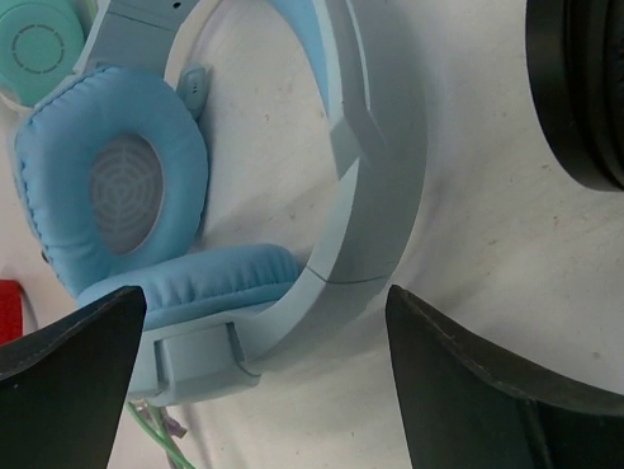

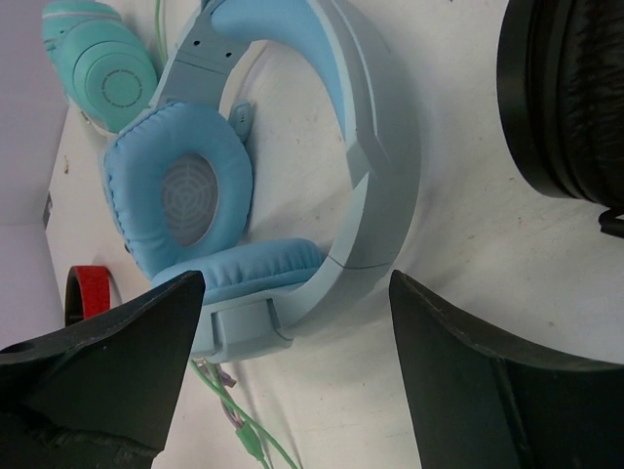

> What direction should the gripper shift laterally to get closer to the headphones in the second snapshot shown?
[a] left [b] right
a
